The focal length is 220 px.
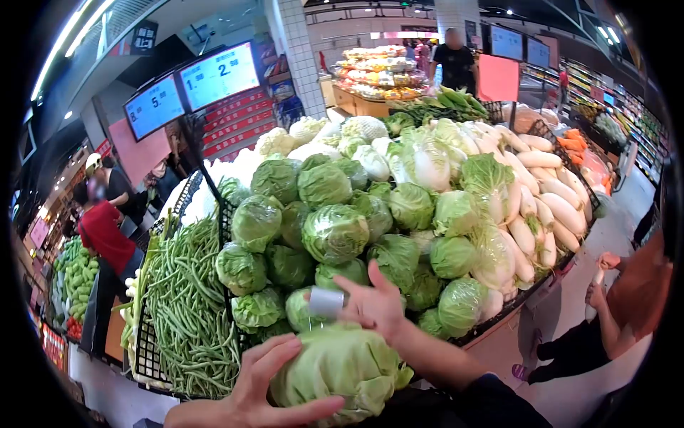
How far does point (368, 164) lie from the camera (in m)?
0.76

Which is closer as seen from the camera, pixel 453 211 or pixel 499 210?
pixel 453 211

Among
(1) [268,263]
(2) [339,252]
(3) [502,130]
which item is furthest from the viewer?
(3) [502,130]

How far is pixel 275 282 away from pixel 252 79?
1.770ft

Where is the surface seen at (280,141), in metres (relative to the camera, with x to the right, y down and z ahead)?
(-0.289, -0.293, 0.914)

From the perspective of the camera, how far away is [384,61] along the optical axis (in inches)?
95.50

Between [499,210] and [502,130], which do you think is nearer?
[499,210]

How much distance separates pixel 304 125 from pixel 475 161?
756 mm

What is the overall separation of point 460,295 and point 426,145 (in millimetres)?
414

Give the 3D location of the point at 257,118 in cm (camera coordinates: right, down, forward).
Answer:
(-131.7, -133.0, 292.3)

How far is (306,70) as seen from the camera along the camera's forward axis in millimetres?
1960

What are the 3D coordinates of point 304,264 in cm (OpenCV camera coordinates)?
(-9.4, 13.4, 49.6)

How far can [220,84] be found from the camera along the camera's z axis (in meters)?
0.46

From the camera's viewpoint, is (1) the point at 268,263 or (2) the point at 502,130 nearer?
(1) the point at 268,263

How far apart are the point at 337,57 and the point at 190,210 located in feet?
18.79

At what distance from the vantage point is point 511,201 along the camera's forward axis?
56.7 centimetres

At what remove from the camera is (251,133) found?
2.89 metres

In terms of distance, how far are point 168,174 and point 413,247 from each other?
2.41m

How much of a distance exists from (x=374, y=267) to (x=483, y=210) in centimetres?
46.4

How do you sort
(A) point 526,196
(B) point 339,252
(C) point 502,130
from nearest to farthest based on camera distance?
(B) point 339,252, (A) point 526,196, (C) point 502,130

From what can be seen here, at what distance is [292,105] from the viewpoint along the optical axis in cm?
230.6

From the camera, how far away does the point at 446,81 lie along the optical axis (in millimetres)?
1986

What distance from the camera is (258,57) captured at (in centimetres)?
244.1
